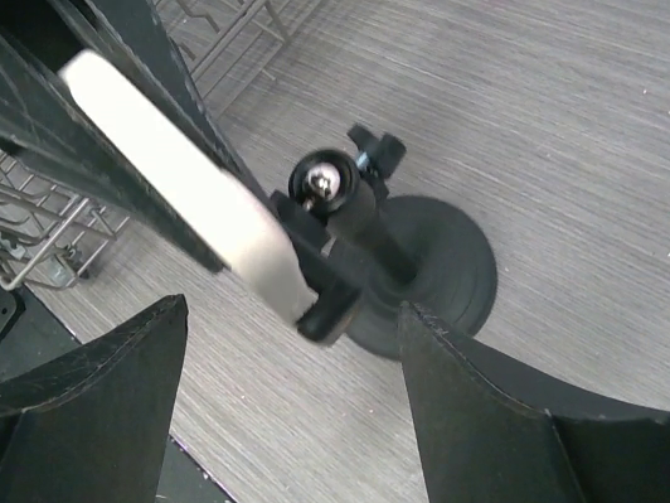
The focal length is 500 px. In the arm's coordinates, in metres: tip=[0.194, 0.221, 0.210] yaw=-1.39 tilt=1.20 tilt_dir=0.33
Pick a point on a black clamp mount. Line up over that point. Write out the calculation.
Black clamp mount: pixel (436, 255)
Spot straight below the gripper: (289, 311)
Gap right in the image ≈ 0.031 m
Gap up in the image ≈ 0.066 m
Image right, in the arm's axes = (cos(yaw), sin(yaw)) = (cos(-1.39), sin(-1.39)) = (0.180, -0.984)
Image up, in the arm's axes = (-sin(yaw), cos(yaw)) = (0.984, 0.180)
Move = gap right × image right + gap up × image up = 0.031 × (0.180, -0.984) + 0.066 × (0.984, 0.180) = (0.071, -0.019) m
Target = tip + move = (0.194, 0.221) + (0.071, -0.019) = (0.265, 0.202) m
Distance to move = √(0.071² + (-0.019)²) = 0.073 m
Already lined up (within 0.02 m)? 0.073 ≥ 0.02, so no
